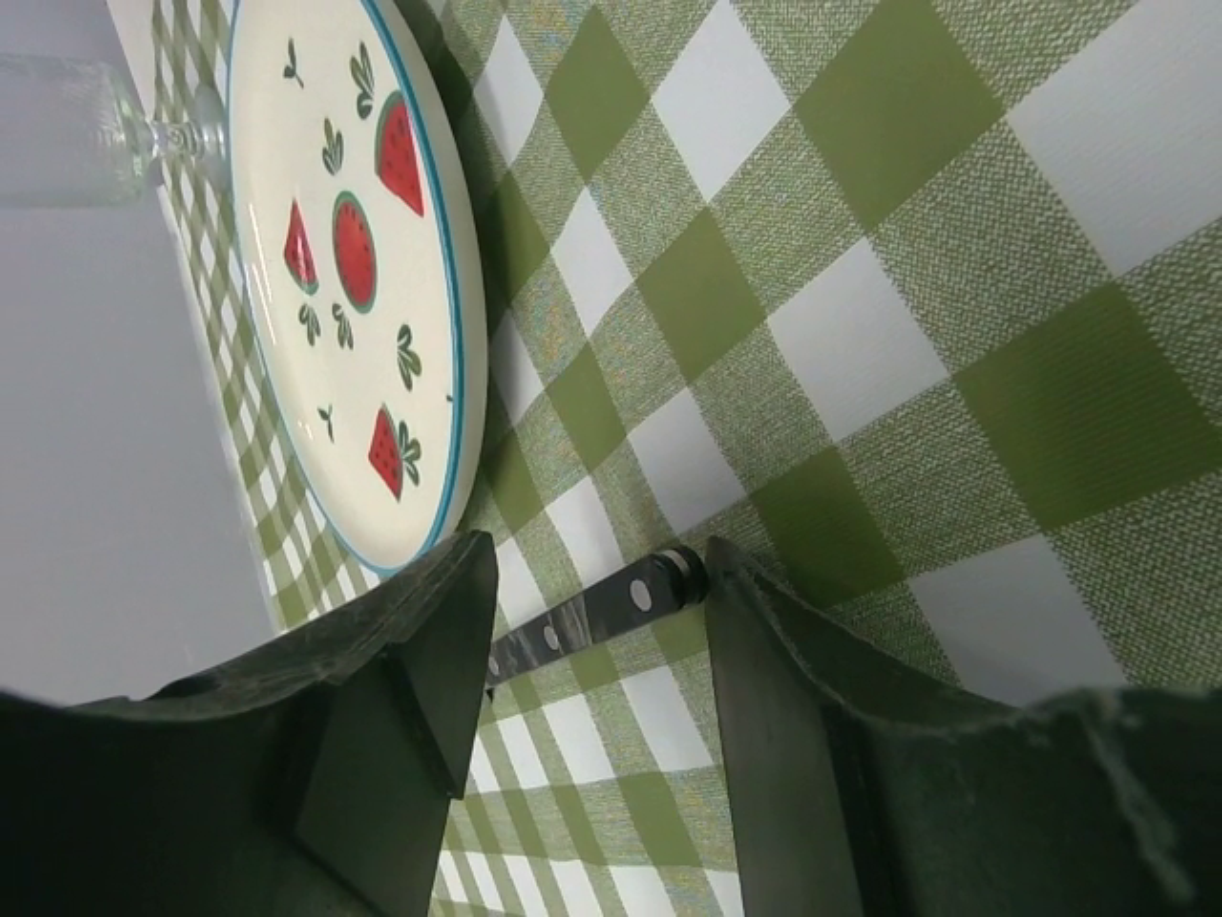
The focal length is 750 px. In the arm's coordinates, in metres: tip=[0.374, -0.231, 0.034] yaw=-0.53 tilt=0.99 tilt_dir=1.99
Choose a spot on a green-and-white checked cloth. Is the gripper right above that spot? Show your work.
Green-and-white checked cloth: pixel (854, 281)
Spot straight below the gripper: (677, 517)
Error right in the picture ≈ 0.037 m
Error up in the picture ≈ 0.054 m
Picture right, in the arm's axes = (cos(yaw), sin(yaw)) = (cos(-0.53), sin(-0.53)) = (0.863, -0.506)
Picture up, in the arm's axes = (-sin(yaw), cos(yaw)) = (0.506, 0.863)
Move = error right * picture right + error up * picture up = 0.037 * (0.863, -0.506) + 0.054 * (0.506, 0.863) = (0.059, 0.028) m
Target = tip + move = (0.374, -0.231) + (0.059, 0.028) = (0.433, -0.203) m
Distance to move = sqrt(0.059^2 + 0.028^2) = 0.065 m
Lined up (within 0.02 m)? 0.065 >= 0.02, so no
